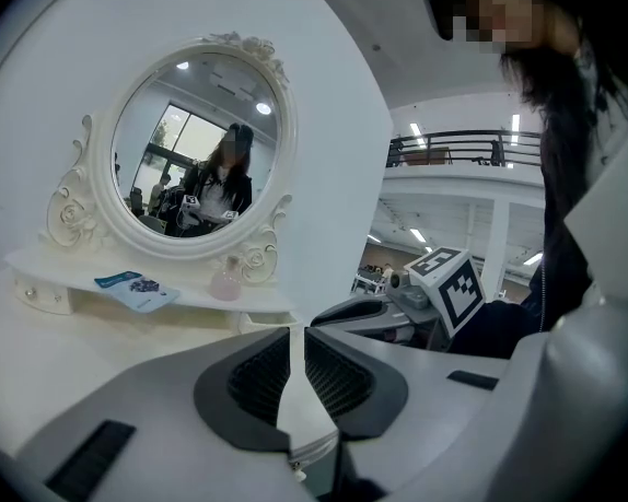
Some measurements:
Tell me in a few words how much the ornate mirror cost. Can't tell from the photo.
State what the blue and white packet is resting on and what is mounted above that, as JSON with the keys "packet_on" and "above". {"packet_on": "white dressing table", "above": "round mirror with an ornate white frame"}
Estimate the camera's range to the pink bottle @ 223,283. Report lengths in centimetres. Just the number. 35.3
camera to the point at 320,255 distance pls
Report lengths in centimetres. Just the number. 70.2
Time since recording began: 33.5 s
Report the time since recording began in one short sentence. The time since recording began is 33.5 s.
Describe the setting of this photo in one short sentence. It is a bright indoor space with white walls, ceiling lights and an upper level with a dark railing.
